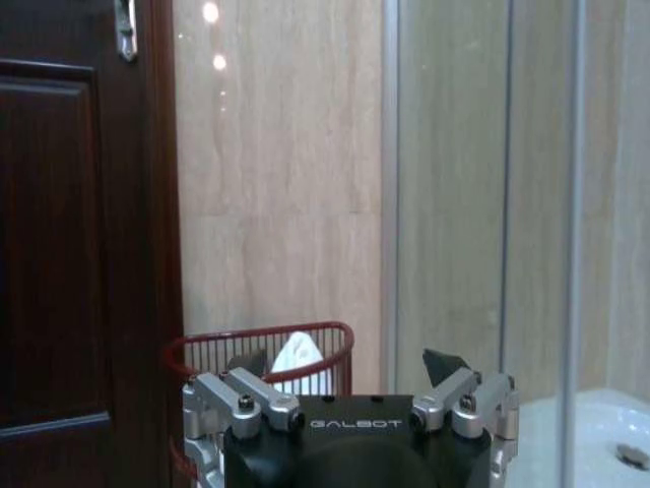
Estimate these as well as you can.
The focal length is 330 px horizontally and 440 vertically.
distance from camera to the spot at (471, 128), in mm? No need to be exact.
around 596 mm
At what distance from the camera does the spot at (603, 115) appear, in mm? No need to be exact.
around 1012 mm
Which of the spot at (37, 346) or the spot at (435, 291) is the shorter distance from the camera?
the spot at (435, 291)
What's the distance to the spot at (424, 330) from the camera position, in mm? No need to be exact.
around 755 mm
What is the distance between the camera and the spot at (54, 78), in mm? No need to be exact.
around 781 mm
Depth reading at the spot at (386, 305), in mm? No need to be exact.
around 866 mm
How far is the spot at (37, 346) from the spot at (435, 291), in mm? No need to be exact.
around 976 mm
